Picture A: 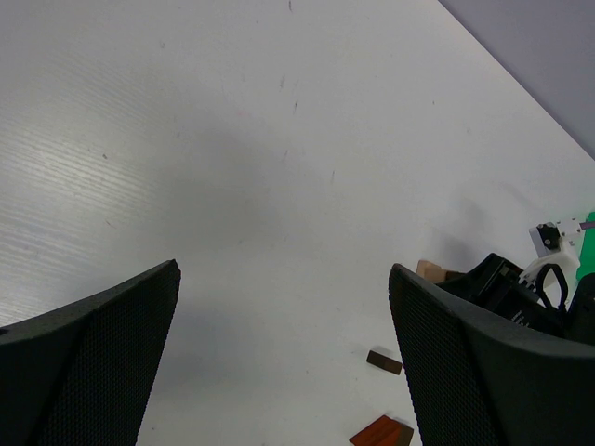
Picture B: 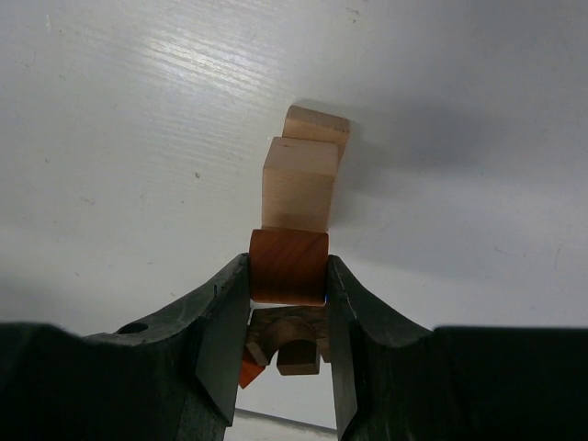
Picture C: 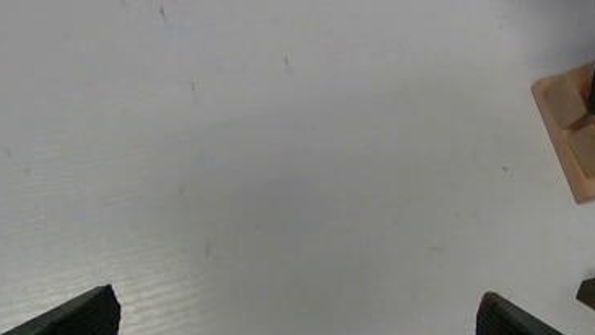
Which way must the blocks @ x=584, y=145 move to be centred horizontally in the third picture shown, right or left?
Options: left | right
left
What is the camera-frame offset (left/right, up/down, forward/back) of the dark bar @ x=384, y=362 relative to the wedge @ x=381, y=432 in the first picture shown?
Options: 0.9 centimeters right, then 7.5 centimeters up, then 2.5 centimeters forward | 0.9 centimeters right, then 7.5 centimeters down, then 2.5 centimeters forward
0.9 centimeters right, then 7.5 centimeters up, then 2.5 centimeters forward
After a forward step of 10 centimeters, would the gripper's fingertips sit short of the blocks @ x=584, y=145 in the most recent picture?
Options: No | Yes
Yes
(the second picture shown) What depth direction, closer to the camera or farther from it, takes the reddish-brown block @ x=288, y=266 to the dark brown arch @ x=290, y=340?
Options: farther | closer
farther
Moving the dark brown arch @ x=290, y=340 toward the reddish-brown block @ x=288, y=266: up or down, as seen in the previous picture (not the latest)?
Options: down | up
up
